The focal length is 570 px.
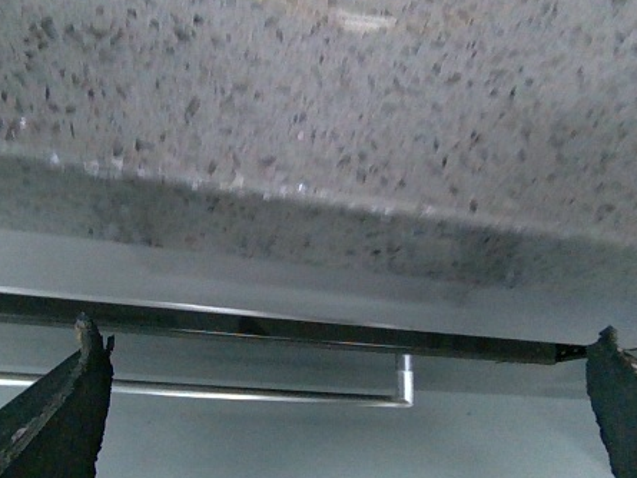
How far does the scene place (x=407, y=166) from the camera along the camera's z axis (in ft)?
0.38

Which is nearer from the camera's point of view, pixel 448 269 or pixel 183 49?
pixel 183 49

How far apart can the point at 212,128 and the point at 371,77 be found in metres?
0.04

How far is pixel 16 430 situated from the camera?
0.07 m

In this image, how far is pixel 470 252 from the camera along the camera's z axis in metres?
0.13

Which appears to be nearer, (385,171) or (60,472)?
(60,472)

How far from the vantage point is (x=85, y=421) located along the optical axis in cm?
8.6

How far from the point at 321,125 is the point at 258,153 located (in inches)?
0.58

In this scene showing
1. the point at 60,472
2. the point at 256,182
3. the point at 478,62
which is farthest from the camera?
the point at 478,62

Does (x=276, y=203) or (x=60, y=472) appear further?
(x=276, y=203)

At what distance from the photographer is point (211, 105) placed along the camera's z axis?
0.11 metres

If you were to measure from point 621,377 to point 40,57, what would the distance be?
113 millimetres

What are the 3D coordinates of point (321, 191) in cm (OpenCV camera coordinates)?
(0.0, -0.9, 10.8)

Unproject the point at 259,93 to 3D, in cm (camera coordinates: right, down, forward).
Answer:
(-1.2, -2.8, 11.2)

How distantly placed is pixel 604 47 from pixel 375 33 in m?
0.06

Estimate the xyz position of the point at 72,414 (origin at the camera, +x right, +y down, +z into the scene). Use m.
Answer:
(-0.036, 0.025, 0.081)

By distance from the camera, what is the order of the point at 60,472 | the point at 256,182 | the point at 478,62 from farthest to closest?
the point at 478,62, the point at 256,182, the point at 60,472

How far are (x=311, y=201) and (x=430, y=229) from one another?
1.03 inches

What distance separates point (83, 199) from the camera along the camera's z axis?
0.348 ft

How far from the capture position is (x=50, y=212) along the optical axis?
111 millimetres

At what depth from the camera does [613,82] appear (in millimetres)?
142

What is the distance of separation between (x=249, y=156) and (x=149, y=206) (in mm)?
22

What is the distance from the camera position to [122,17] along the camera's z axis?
109 mm
